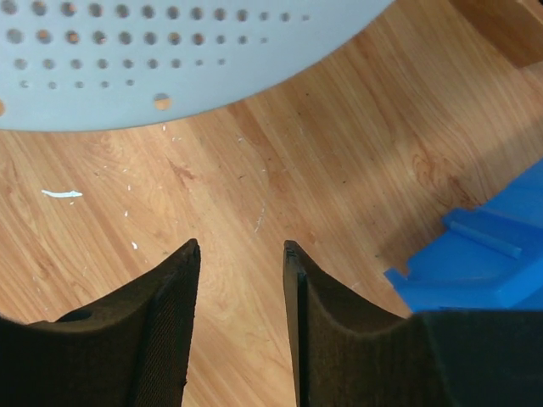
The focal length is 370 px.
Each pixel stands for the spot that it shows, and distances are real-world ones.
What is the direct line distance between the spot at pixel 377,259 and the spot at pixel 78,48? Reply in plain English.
Straight-line distance, the spot at pixel 377,259 to the spot at pixel 78,48: 26.1 cm.
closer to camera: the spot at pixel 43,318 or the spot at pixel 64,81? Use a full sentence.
From the camera's viewpoint, the closer of the spot at pixel 43,318 and the spot at pixel 64,81 is the spot at pixel 64,81.
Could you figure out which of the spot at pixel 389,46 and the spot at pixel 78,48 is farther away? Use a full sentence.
Of the spot at pixel 389,46 and the spot at pixel 78,48, the one sitting further away is the spot at pixel 389,46.
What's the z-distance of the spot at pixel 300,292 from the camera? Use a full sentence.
The spot at pixel 300,292 has a depth from the camera of 9.5 cm.
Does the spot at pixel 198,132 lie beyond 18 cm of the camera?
Yes
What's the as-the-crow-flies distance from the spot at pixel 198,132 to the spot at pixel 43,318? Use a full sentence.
Taking depth into account, the spot at pixel 198,132 and the spot at pixel 43,318 are 20.7 cm apart.
